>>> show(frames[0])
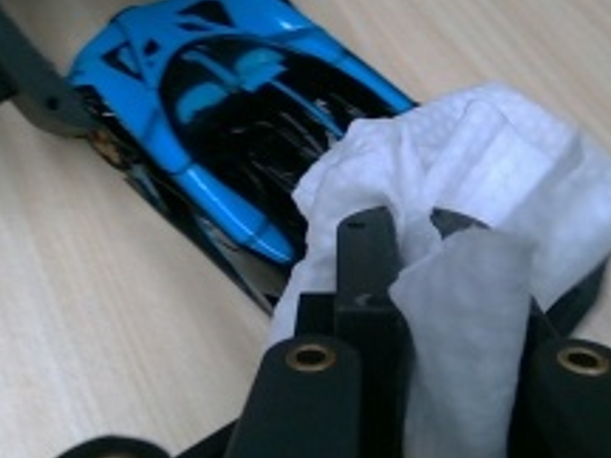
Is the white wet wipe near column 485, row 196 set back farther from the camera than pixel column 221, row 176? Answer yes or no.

No.

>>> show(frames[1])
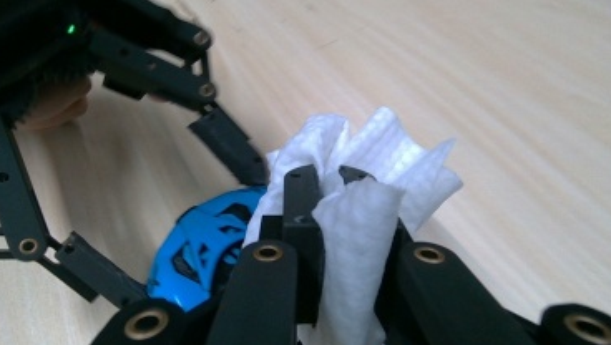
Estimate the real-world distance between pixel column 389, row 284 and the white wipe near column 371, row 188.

0.021 meters.

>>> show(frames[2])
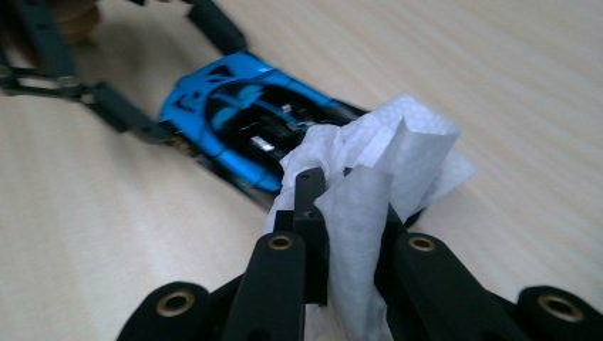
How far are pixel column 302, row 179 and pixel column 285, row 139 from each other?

0.059 meters.

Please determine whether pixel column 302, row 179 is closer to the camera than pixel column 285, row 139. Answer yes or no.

Yes.

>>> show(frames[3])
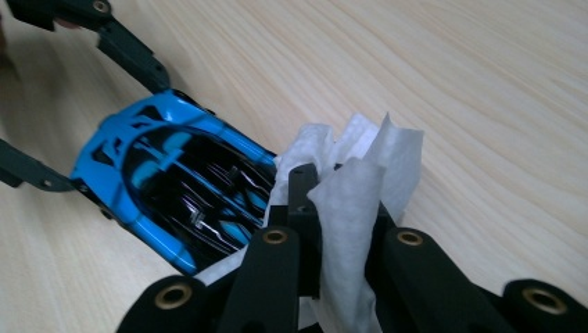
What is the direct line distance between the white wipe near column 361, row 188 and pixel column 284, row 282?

0.028 meters.

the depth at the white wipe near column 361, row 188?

0.070 meters.

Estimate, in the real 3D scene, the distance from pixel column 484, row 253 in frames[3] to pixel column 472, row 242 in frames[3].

0.007 meters.

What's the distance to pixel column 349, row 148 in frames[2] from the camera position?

0.099 meters.

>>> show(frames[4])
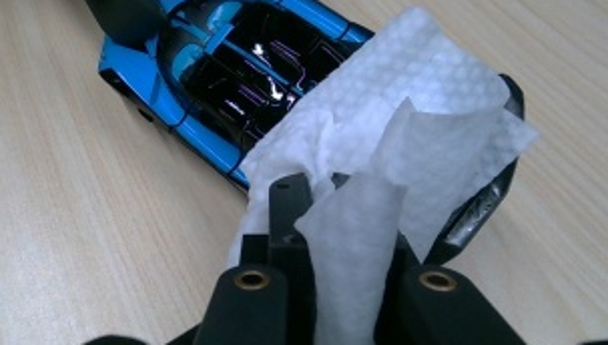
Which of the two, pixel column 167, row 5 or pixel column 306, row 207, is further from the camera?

Pixel column 167, row 5.

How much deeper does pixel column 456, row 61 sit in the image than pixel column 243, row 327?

0.049 meters.

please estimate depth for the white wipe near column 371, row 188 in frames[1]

0.069 meters.

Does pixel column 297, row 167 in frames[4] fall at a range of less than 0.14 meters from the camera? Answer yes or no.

Yes.

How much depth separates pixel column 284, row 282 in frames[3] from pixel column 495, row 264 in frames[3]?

0.081 meters.

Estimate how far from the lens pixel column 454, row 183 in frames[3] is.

0.155 meters.

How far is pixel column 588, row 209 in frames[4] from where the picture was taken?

0.164 meters.

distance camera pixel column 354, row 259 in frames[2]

0.074 meters.

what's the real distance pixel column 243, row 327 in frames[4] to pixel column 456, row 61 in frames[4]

0.082 meters.

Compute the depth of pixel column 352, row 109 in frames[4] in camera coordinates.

0.111 meters.

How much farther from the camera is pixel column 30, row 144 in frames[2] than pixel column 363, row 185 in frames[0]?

0.090 meters.

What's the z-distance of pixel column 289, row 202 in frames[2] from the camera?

0.095 meters.

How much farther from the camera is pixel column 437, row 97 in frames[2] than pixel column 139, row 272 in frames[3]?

0.047 meters.

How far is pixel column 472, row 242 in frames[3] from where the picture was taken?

0.141 meters.

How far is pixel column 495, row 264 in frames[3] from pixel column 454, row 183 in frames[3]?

0.041 meters.

